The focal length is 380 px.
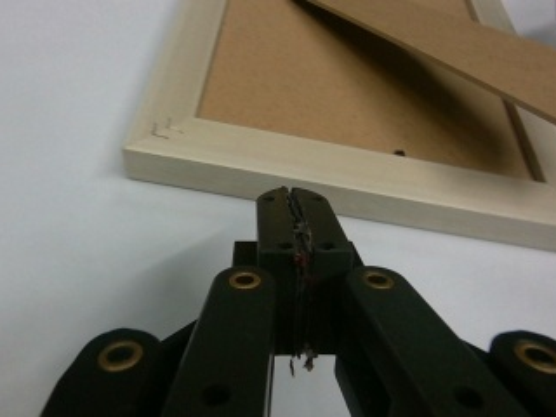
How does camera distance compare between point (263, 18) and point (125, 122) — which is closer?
point (125, 122)

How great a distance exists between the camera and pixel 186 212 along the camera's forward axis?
149 mm

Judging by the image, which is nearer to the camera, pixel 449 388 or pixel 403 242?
pixel 449 388

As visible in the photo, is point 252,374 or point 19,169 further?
point 19,169

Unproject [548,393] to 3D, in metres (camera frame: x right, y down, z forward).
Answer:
(0.037, 0.025, 0.053)

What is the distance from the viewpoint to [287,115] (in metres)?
0.17

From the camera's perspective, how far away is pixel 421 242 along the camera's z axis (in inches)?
6.48

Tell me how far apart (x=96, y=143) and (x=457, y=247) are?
0.532 ft

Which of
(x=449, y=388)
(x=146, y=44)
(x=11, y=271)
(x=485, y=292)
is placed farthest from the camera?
(x=146, y=44)

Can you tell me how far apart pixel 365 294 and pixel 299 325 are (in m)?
0.02

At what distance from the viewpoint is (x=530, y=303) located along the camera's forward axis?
159 mm

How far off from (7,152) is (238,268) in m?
0.13

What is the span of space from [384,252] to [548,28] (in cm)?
26.2

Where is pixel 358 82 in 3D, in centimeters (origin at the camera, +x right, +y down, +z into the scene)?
(4.1, -6.4, 19.5)

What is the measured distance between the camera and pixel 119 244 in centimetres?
13.6

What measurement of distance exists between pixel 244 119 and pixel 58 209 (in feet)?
0.27

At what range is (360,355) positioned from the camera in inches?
2.77

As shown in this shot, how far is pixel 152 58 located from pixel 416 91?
0.14 m

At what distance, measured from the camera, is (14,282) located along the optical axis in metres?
0.12

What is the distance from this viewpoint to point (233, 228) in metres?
0.15

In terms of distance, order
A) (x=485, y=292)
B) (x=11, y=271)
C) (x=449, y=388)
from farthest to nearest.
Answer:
(x=485, y=292) > (x=11, y=271) > (x=449, y=388)

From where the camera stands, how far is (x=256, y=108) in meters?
0.17

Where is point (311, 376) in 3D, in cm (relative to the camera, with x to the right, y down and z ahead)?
(1.1, 5.6, 12.6)
